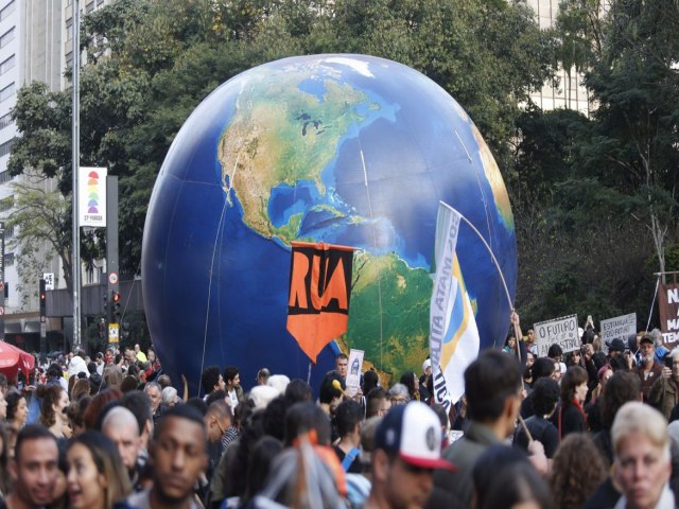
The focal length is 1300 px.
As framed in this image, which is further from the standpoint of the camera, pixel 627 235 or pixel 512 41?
pixel 512 41

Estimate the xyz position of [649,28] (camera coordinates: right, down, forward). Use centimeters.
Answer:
(731, -533, 3059)

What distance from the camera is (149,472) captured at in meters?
5.28

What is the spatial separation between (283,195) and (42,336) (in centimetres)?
3124

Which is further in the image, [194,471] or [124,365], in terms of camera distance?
[124,365]

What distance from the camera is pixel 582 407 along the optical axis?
994 centimetres

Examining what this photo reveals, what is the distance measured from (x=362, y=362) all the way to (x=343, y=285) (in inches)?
45.2

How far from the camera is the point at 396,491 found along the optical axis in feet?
13.2

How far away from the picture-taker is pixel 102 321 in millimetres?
37750

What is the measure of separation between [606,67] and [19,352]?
55.9 ft

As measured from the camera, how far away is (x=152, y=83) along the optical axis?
136 feet

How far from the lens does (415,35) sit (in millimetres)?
37344

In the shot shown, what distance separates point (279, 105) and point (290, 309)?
122 inches

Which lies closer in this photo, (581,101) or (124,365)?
(124,365)

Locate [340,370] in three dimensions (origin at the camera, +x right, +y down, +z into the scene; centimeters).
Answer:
(1, 119, 1327)

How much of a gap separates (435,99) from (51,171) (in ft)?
114

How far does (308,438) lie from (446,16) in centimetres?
3466

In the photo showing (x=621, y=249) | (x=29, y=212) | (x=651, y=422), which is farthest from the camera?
(x=29, y=212)

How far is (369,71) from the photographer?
14.8m

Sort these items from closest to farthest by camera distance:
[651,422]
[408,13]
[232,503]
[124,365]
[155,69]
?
[651,422], [232,503], [124,365], [408,13], [155,69]

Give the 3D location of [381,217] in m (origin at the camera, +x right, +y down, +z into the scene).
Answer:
(0.44, -0.39, 13.79)

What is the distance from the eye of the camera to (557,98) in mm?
67375

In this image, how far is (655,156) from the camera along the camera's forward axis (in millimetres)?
33031
